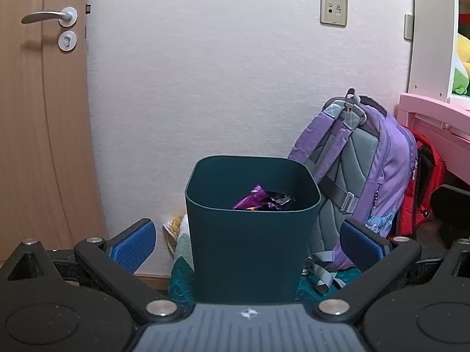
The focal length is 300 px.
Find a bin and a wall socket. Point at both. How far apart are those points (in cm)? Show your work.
Bin: pixel (250, 256), depth ≈ 45.3 cm
Wall socket: pixel (332, 7), depth ≈ 76.6 cm
Difference in the image plane ≈ 63.6 cm
Depth difference = 76.6 − 45.3 = 31.3 cm
Straight-line distance = √(difference in the image plane² + depth difference²) = √(63.6² + 31.3²) = 70.9 cm
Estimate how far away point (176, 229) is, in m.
0.901
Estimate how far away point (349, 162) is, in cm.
63.6
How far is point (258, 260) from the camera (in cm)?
45.9
